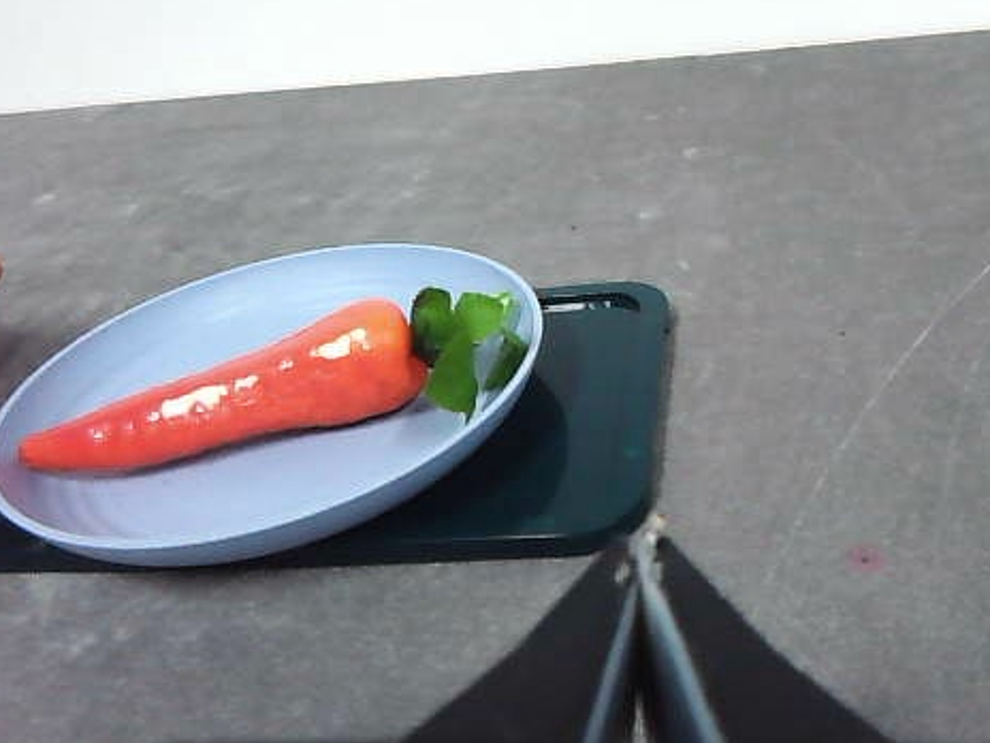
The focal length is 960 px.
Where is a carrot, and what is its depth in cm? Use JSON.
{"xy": [229, 393], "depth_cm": 33.5}
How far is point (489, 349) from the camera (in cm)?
33.0
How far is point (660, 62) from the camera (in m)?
0.71
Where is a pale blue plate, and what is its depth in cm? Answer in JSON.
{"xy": [220, 509], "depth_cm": 32.5}
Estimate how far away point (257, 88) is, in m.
0.77
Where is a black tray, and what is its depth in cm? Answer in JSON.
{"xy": [583, 445], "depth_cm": 33.5}
